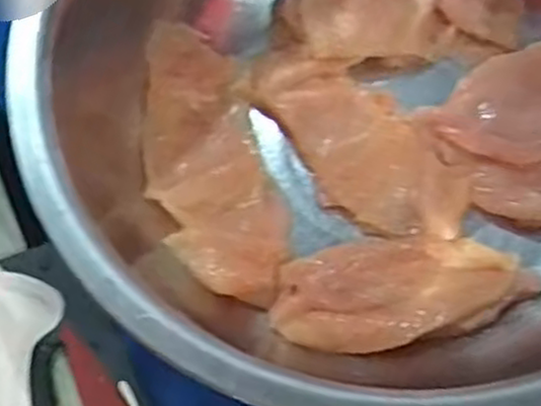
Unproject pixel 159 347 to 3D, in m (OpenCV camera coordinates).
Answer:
(-0.046, 0.060, 0.315)

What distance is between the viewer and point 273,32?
0.494m

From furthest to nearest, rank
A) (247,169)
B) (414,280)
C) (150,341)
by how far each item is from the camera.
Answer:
(247,169) > (414,280) > (150,341)

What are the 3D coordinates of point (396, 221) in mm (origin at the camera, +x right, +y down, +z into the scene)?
(73, 11, 433)

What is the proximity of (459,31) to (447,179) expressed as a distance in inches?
4.11

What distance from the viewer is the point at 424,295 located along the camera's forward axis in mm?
405

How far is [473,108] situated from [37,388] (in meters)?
0.297

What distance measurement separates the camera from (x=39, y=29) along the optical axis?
0.367 metres

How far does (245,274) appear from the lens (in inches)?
16.70

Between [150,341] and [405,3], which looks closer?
[150,341]

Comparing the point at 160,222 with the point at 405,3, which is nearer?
the point at 160,222

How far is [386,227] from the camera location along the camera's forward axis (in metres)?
0.433

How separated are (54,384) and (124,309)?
0.130m

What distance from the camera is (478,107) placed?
17.58 inches

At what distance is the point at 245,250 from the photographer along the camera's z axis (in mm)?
430

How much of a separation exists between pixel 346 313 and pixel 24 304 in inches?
7.14

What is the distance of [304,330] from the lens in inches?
16.18

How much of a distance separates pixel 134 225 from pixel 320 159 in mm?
116

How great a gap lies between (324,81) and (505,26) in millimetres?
124

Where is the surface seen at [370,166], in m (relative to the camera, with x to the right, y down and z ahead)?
(0.059, -0.021, 0.439)

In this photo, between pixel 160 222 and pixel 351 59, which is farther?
pixel 351 59

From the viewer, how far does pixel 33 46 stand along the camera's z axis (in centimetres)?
36.4

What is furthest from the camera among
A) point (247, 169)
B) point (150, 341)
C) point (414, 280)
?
point (247, 169)
